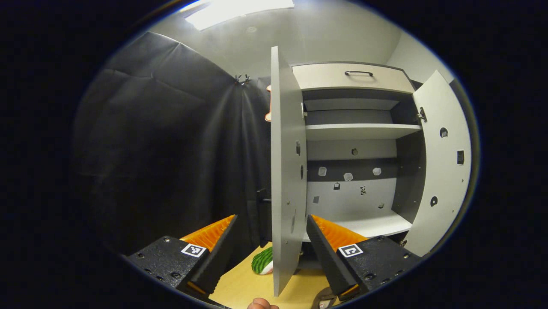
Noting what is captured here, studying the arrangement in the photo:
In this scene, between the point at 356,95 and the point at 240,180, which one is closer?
the point at 356,95

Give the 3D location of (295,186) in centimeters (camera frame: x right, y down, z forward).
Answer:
(4.0, 7.0, 27.2)

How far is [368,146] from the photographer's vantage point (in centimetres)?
55.8

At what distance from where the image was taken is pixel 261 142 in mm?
805

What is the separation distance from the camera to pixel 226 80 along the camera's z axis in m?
0.705

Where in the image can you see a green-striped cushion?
[263,261]

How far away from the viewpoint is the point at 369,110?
54.9 centimetres

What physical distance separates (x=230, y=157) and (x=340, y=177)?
58.6 centimetres

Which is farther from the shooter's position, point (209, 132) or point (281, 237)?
point (209, 132)

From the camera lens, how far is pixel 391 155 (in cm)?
50.9

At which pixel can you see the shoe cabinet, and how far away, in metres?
(359, 131), 0.426 metres

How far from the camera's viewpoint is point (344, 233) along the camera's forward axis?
0.093 meters

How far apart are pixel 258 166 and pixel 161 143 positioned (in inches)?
21.51

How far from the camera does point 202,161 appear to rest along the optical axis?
544mm

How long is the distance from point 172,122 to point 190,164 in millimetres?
205

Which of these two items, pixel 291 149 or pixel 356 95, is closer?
pixel 291 149

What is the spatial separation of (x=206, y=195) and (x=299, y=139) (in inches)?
19.33

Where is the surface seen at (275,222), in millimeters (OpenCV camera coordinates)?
(-1, 115, 187)

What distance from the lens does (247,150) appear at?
0.804 m
